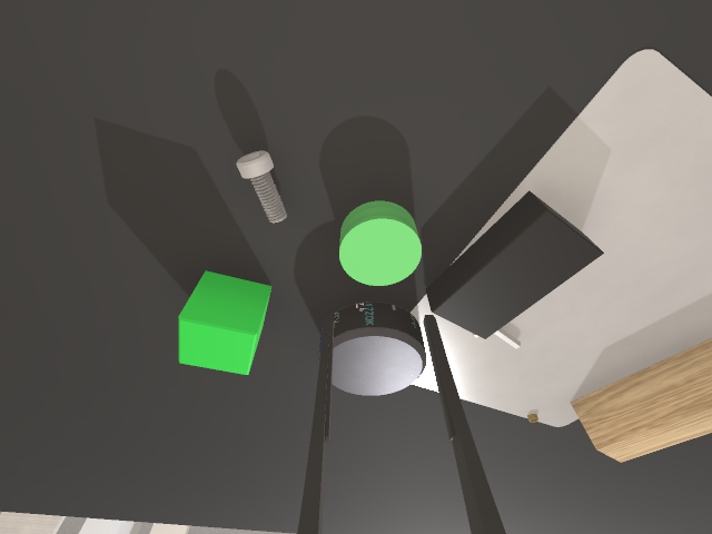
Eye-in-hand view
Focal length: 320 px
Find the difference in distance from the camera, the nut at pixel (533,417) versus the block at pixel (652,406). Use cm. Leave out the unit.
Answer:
6.6
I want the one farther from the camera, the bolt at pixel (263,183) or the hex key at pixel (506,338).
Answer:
hex key
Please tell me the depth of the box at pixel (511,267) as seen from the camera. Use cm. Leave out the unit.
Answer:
20.2
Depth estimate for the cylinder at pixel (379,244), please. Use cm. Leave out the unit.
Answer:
19.5
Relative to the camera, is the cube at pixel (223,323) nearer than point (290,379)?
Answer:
yes
